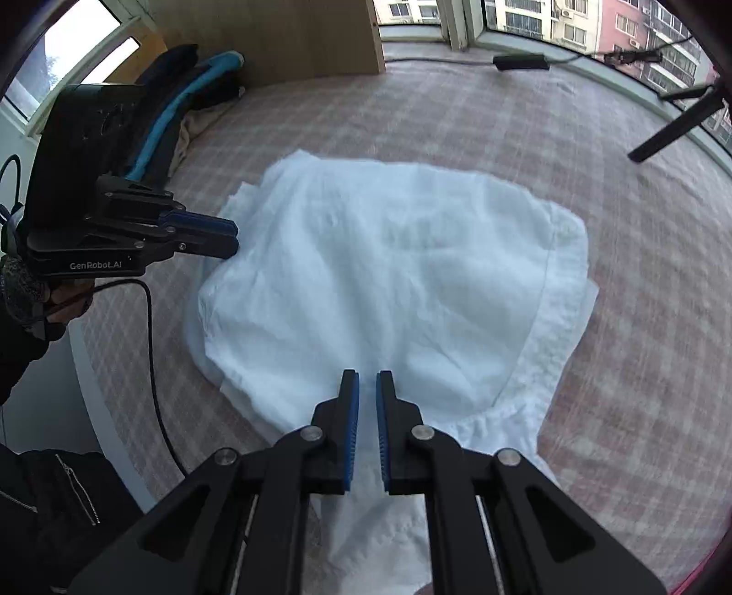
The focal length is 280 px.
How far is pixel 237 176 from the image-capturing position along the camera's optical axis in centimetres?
28.0

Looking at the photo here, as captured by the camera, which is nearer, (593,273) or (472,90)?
(593,273)

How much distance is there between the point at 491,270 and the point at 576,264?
0.195ft

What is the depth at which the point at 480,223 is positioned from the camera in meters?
0.127

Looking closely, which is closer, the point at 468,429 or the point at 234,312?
the point at 468,429

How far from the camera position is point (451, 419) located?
4.21 inches

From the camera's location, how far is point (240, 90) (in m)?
0.376

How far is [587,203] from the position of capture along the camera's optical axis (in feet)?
0.523

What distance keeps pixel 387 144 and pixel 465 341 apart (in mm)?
202

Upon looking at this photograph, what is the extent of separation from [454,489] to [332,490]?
0.104ft

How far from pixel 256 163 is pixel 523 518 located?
354 millimetres

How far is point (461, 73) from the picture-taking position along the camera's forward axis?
247 millimetres

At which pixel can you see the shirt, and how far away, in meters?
(389, 256), 0.130 meters

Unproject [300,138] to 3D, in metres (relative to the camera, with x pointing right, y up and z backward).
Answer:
(-0.073, 0.183, -0.271)

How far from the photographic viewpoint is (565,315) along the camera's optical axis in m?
0.112

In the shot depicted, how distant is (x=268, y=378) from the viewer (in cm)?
12.7

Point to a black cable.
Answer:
(151, 366)

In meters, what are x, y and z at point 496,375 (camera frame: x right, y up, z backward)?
(0.054, -0.030, -0.105)

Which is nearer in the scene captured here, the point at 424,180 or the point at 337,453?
the point at 337,453
